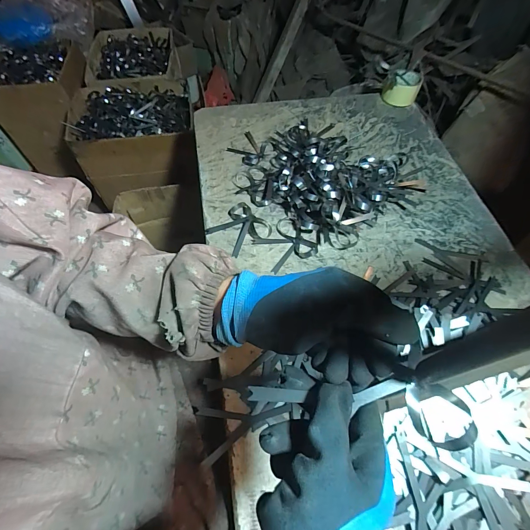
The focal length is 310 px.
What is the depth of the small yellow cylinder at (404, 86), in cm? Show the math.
Edges: (382, 88), (420, 88)
Physical span ~ 9.0 cm
Apparent span = 420 - 382 = 38 px
Distance = focal length * physical span / apparent span = 310 * 9.0 / 38 = 73.4 cm
